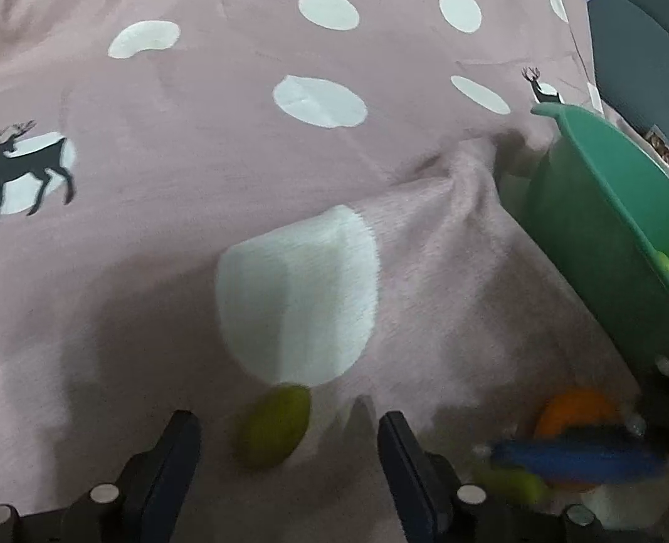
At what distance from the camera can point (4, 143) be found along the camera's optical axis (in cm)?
17.0

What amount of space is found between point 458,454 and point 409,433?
0.150 ft

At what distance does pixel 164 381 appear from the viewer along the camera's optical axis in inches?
4.24

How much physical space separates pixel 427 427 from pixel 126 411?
0.354 ft

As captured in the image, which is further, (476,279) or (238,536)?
(476,279)

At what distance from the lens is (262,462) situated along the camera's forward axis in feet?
0.352

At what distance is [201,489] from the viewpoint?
0.102 meters

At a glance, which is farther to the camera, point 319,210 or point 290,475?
point 319,210

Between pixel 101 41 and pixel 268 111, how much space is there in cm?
21.1

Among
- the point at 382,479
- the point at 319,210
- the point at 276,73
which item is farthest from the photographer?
the point at 276,73

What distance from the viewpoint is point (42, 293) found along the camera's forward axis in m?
0.118

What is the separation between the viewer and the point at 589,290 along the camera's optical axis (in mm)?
156

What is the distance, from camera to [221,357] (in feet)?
0.387

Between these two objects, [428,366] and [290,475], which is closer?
[290,475]

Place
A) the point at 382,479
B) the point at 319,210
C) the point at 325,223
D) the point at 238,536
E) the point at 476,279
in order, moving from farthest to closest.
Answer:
the point at 319,210
the point at 476,279
the point at 325,223
the point at 382,479
the point at 238,536

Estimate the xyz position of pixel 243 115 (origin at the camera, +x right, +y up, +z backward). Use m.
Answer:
(-0.055, 0.101, -0.226)

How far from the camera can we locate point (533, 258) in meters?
0.166

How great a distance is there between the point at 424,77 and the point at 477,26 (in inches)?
8.38

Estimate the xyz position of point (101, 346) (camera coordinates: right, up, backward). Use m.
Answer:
(-0.070, -0.021, -0.098)

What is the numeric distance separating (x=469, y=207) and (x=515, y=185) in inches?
2.97

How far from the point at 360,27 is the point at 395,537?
0.446 metres

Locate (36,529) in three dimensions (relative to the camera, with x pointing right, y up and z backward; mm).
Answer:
(-64, -54, -50)

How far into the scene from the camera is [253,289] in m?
0.124
